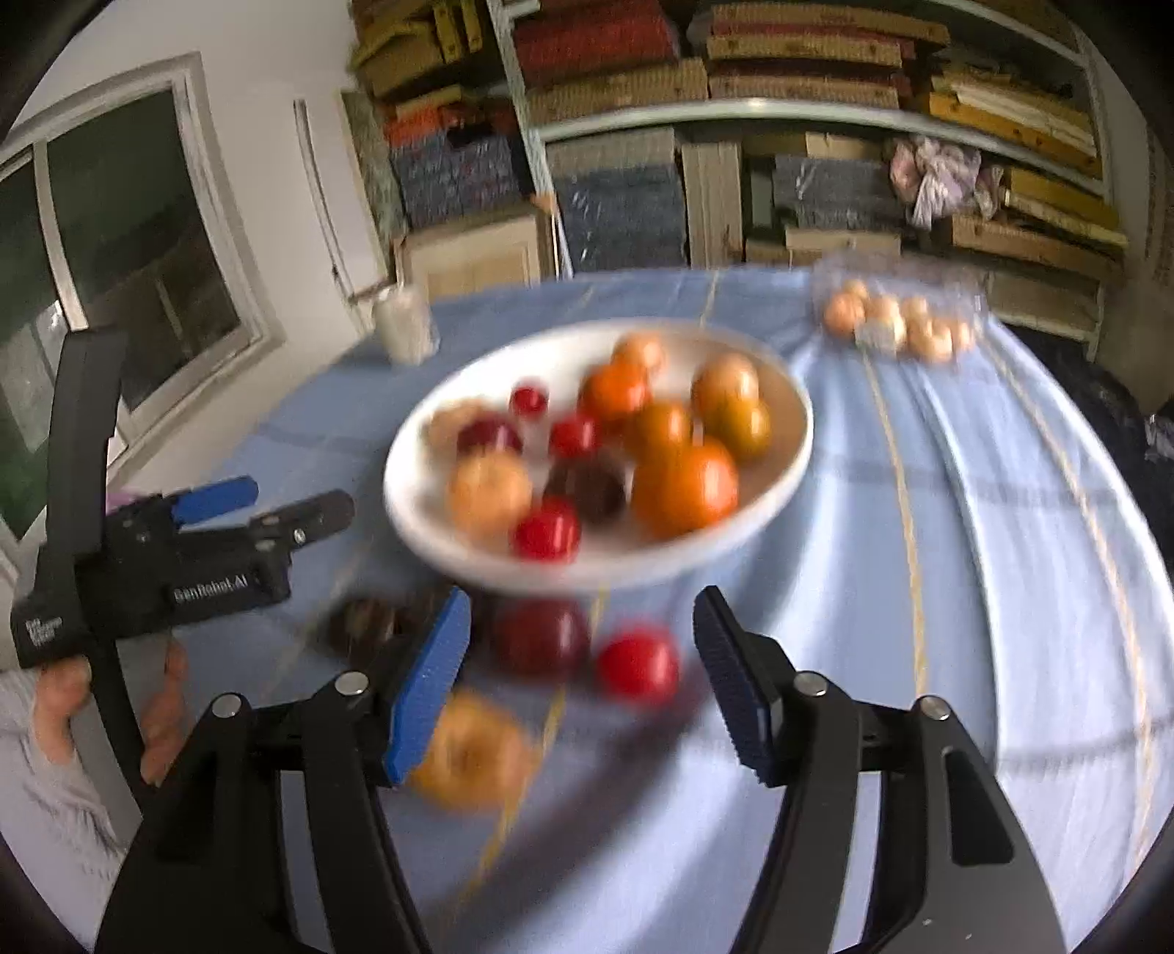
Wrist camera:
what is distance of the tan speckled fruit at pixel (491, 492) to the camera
22.4 centimeters
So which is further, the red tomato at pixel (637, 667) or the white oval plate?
the white oval plate
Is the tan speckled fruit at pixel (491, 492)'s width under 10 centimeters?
yes
